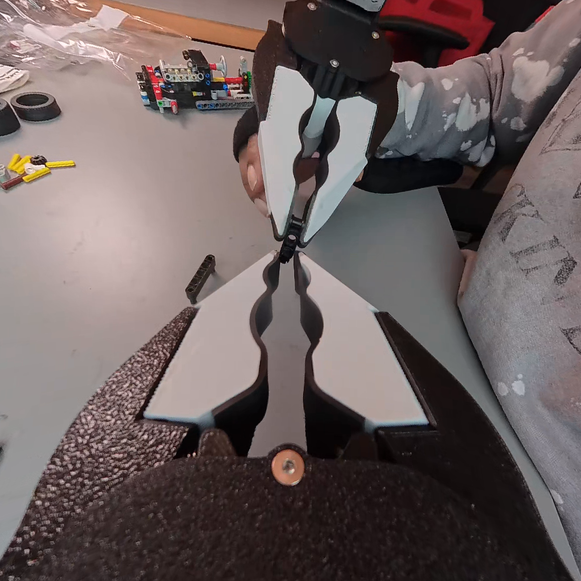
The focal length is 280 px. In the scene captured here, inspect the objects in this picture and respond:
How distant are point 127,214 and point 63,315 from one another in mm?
106

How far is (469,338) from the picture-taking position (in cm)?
23.0

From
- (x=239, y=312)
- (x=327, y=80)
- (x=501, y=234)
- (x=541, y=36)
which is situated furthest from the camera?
(x=541, y=36)

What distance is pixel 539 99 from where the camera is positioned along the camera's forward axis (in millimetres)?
270

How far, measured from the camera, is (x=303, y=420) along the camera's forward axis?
0.584 ft

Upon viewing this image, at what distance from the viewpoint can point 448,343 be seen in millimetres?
225

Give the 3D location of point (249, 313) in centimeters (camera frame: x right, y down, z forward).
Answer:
(-1.4, 0.8, 9.4)

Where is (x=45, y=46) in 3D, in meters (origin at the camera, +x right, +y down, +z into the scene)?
(-0.348, -0.346, 0.391)

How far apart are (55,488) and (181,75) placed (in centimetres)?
44.4

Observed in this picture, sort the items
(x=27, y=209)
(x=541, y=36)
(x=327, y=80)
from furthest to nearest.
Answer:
(x=541, y=36) > (x=27, y=209) > (x=327, y=80)

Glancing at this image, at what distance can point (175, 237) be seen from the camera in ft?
0.815

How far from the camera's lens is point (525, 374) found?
0.186 m

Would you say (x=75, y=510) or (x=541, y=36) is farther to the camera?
(x=541, y=36)

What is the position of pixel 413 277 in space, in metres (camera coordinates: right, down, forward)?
(0.111, -0.012, 0.260)

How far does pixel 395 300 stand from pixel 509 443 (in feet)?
0.388

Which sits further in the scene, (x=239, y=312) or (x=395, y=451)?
(x=239, y=312)

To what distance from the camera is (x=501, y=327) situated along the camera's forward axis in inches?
7.85

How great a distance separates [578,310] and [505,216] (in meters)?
0.089

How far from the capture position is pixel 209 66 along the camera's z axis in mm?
350

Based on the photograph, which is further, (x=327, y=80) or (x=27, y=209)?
(x=27, y=209)

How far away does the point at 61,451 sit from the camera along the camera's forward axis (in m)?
0.058

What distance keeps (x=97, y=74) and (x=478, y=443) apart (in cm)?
57.7

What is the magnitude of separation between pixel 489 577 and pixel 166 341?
0.267 feet
